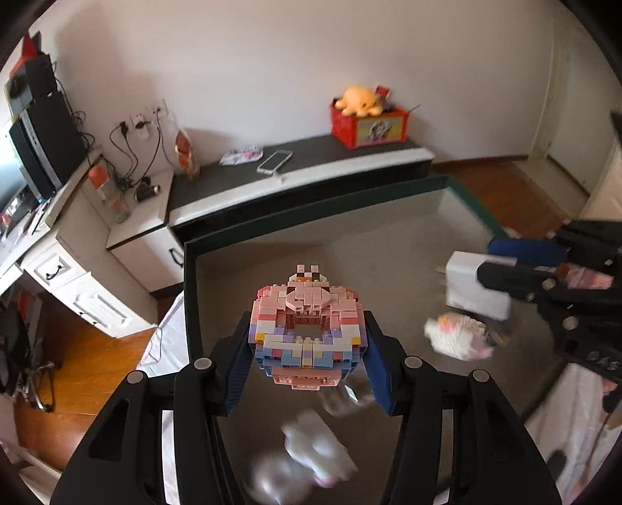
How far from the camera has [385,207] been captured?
0.227 m

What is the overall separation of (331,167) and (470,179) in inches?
53.41

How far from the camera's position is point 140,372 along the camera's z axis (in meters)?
0.064

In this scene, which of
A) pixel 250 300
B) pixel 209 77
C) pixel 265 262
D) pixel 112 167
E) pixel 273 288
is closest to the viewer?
pixel 273 288

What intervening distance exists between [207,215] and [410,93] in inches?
48.82

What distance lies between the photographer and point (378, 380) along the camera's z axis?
7.7 centimetres

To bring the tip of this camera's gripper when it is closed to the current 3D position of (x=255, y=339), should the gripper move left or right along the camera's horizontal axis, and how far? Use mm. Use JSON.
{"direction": "left", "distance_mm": 20}

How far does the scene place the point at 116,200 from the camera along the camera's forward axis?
2.288 feet

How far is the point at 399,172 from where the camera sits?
96.4 centimetres

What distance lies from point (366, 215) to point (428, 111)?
144.0cm

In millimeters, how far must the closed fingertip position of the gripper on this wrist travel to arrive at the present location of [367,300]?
88

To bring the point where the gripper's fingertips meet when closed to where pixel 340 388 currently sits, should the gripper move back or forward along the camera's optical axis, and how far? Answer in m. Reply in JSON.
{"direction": "forward", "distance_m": 0.024}

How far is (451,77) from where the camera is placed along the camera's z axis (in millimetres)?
969

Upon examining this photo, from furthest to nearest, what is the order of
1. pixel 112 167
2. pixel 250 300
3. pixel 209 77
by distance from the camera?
pixel 112 167, pixel 209 77, pixel 250 300

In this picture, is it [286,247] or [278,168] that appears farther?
[278,168]

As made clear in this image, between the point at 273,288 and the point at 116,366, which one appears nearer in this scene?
the point at 273,288

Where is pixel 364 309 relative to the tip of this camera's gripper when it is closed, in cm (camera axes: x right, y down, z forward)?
(5.0, 1.0, 6.4)

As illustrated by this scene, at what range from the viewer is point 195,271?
0.182m

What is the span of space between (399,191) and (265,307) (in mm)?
181

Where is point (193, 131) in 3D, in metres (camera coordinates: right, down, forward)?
(-0.490, -0.549, 0.870)

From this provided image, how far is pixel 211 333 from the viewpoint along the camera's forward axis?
0.166 m

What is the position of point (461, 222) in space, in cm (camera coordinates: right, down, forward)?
(17.5, -3.8, 22.5)

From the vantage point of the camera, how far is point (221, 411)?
62 mm

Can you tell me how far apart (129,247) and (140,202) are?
0.197 meters

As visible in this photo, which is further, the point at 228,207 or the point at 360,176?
the point at 360,176

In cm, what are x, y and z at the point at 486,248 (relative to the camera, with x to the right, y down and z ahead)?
(18.8, -0.8, 19.6)

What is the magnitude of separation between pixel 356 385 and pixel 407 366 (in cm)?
9.8
